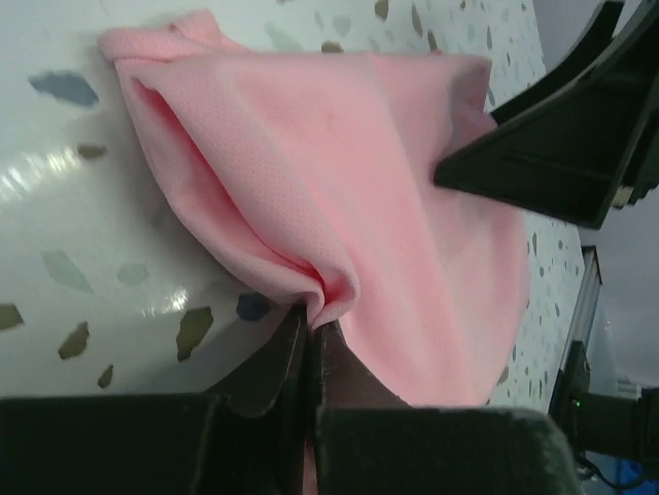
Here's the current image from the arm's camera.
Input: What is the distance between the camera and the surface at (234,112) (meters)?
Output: 0.120 meters.
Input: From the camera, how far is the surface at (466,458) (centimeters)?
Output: 3.0 centimeters.
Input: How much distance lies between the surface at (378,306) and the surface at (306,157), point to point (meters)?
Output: 0.066 meters.
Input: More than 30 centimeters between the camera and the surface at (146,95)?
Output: No.
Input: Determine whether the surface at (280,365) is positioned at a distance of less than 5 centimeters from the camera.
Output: No.
